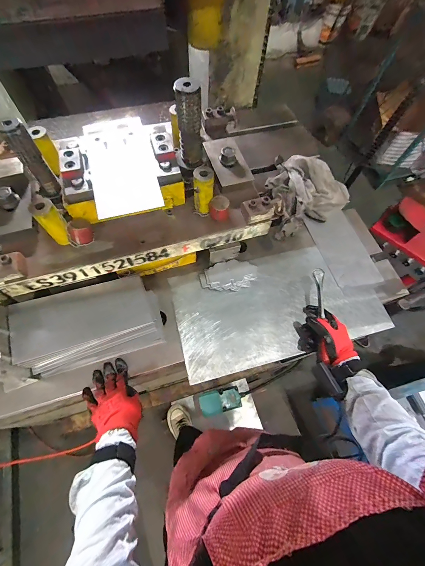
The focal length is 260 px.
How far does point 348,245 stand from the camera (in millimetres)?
726

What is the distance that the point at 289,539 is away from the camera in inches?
7.76

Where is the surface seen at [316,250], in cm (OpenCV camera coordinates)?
(28.4, -8.9, 71.1)

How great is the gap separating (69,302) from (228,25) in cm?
87.2

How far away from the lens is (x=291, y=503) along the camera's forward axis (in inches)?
8.87

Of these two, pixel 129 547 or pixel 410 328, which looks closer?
pixel 129 547

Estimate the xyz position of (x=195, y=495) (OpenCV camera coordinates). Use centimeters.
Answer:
(-2.8, 34.9, 42.8)

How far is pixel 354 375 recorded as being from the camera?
1.610 feet

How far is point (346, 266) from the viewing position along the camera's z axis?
2.290ft

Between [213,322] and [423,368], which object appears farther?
[423,368]

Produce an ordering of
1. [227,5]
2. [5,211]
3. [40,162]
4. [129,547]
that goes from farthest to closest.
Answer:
[227,5], [5,211], [40,162], [129,547]

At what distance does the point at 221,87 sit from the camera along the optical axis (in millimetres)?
874

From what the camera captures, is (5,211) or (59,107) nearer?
(5,211)

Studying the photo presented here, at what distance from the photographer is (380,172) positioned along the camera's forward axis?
2.329 meters

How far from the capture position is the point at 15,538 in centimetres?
112.4

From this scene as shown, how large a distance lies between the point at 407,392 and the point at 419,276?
0.464 meters

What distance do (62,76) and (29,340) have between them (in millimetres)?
2113

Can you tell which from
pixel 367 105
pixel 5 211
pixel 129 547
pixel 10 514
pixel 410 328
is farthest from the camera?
pixel 367 105

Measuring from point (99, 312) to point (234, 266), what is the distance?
33.1 cm

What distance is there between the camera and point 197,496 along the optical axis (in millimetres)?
422

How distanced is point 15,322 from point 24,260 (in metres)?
0.121

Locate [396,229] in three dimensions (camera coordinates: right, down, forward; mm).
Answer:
(771, -224, 1092)

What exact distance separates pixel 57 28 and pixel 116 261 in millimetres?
349
